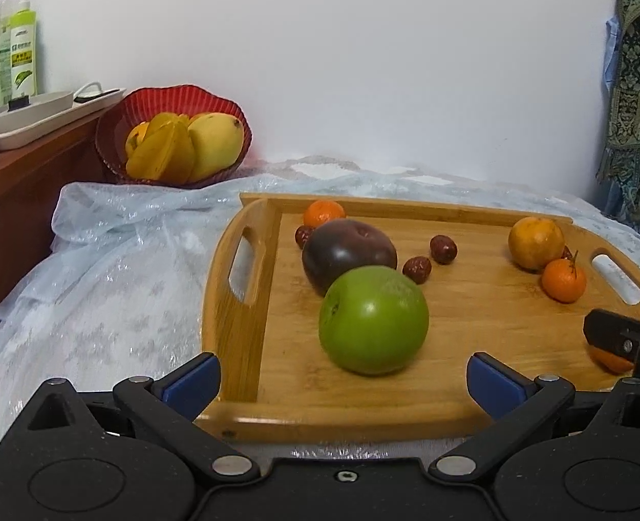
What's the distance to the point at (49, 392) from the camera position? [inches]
Approx. 3.1 inches.
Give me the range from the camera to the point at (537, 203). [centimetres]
Approx. 51.4 centimetres.
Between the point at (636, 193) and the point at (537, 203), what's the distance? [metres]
Approx. 0.238 metres.
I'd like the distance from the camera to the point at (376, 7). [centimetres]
Approx. 51.9 centimetres.
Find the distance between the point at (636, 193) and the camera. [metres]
Approx. 0.505 metres.
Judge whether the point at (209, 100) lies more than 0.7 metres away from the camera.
Nope.
